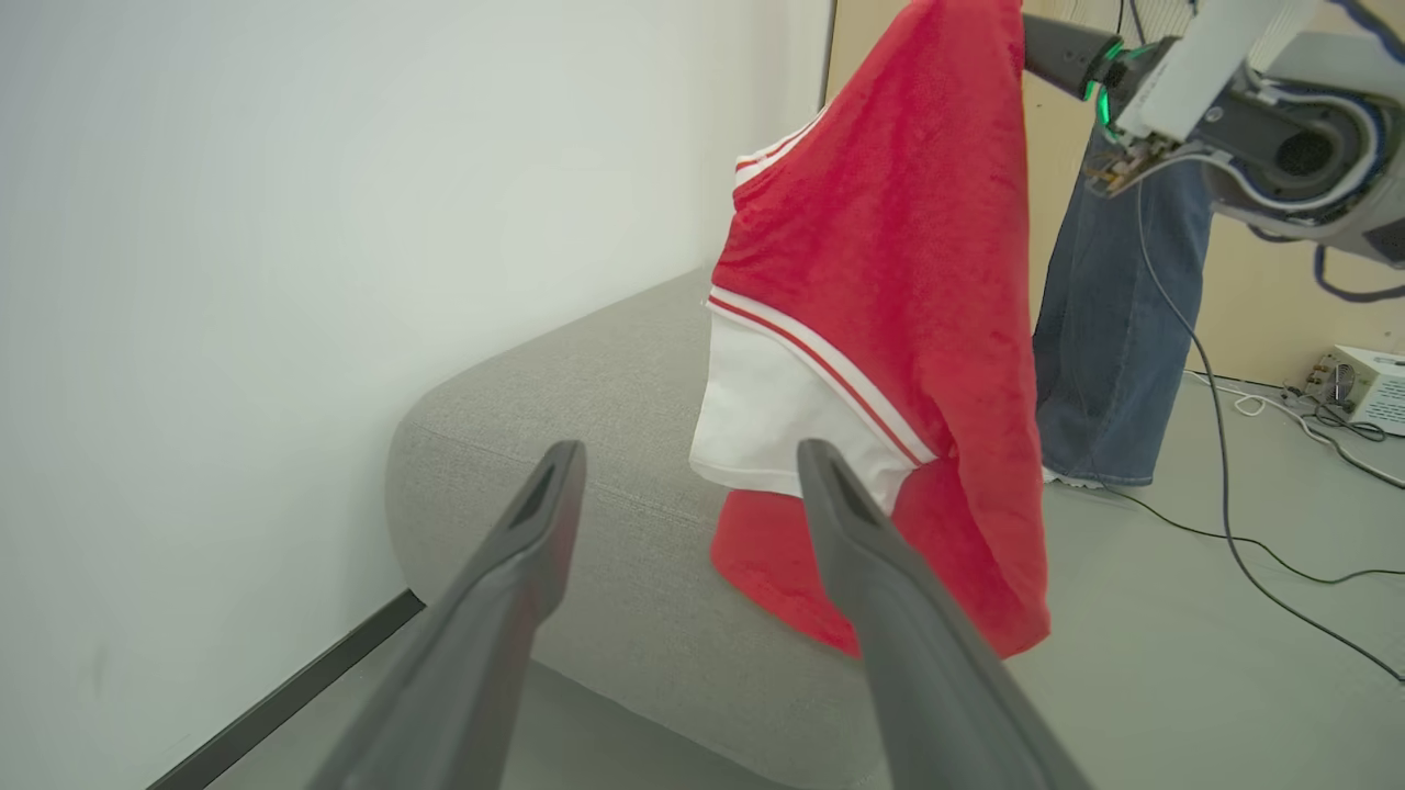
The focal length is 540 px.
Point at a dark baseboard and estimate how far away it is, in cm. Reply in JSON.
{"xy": [226, 747], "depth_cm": 50.7}
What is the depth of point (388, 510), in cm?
55.1
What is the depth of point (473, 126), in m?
0.617
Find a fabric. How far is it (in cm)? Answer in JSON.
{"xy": [870, 272], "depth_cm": 27.6}
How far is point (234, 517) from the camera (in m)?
0.482
